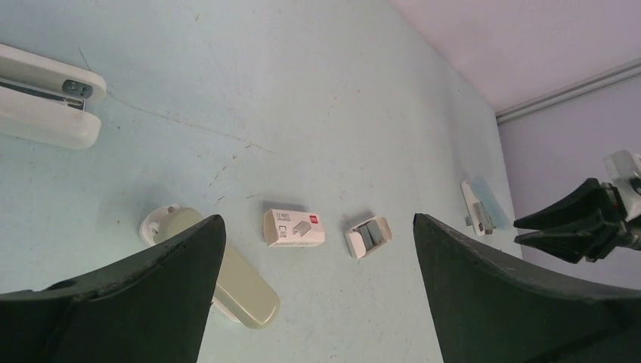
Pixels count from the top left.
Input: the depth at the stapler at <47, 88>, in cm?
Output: 19.5 centimetres
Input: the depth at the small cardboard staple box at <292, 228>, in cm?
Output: 28.6 centimetres
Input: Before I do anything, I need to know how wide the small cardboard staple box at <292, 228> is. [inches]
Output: 1.2 inches
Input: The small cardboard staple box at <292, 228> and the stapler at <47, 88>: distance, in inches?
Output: 7.6 inches
